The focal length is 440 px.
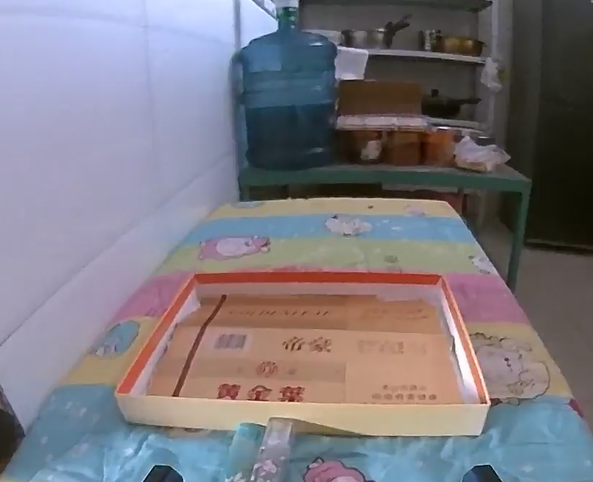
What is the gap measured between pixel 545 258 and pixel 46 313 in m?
2.127

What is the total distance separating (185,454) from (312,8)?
246.2cm

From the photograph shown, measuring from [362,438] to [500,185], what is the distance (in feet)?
3.329

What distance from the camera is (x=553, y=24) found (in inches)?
65.16

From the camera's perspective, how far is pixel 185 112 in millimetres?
812

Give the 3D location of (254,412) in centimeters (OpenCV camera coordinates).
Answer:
(-3.3, 12.7, 31.2)

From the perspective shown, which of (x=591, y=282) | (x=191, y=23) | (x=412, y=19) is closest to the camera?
(x=191, y=23)

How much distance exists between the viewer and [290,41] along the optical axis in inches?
44.04

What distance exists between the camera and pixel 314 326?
45.7 centimetres

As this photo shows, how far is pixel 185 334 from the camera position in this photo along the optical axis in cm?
45.0

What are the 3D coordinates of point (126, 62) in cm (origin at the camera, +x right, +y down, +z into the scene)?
(-24.3, -27.2, 57.7)

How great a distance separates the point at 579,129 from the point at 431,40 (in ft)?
2.849

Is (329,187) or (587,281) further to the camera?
(587,281)

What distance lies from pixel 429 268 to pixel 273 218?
340 millimetres

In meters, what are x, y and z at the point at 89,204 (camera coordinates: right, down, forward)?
(-0.250, -0.056, 0.500)

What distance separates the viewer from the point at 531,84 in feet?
6.069

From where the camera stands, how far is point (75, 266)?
462 mm

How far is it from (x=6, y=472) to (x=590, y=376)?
144.4 centimetres

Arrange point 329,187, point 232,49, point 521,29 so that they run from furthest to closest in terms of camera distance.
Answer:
point 521,29 > point 329,187 > point 232,49

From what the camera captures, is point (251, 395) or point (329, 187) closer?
point (251, 395)

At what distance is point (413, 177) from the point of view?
1.165 meters

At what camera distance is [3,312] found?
1.106 ft

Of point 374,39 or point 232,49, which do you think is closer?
point 232,49
